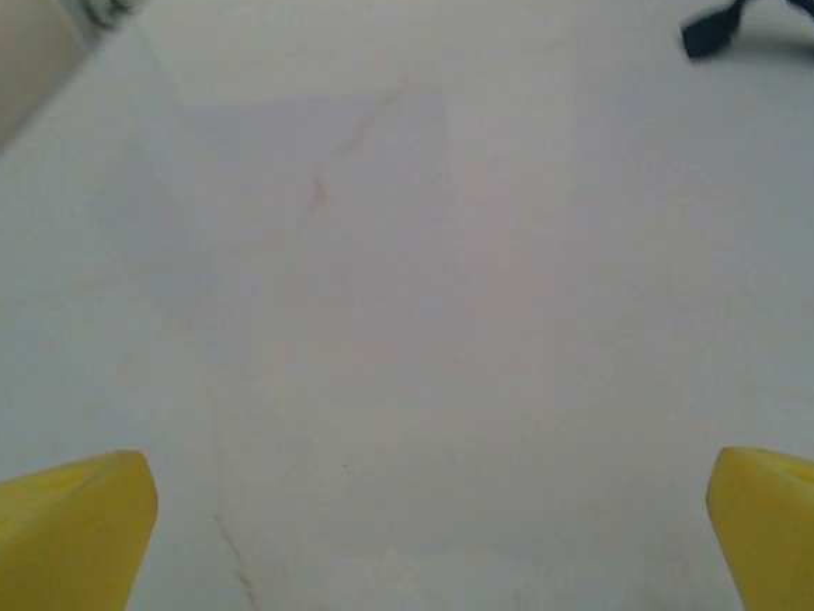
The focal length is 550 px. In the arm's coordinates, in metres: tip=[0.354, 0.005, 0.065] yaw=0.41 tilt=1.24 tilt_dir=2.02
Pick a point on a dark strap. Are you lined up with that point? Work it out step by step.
Dark strap: pixel (708, 35)
Spot straight below the gripper: (456, 564)
Error right in the image ≈ 0.127 m
Error up in the image ≈ 0.215 m
Image right, in the arm's axes = (cos(yaw), sin(yaw)) = (cos(0.41), sin(0.41)) = (0.917, 0.399)
Image up, in the arm's axes = (-sin(yaw), cos(yaw)) = (-0.399, 0.917)
Move = error right * image right + error up * image up = 0.127 * (0.917, 0.399) + 0.215 * (-0.399, 0.917) = (0.031, 0.248) m
Goal = tip + move = (0.354, 0.005) + (0.031, 0.248) = (0.385, 0.253) m
Distance to move = sqrt(0.031^2 + 0.248^2) = 0.250 m
Lined up (within 0.02 m)? 0.250 >= 0.02, so no
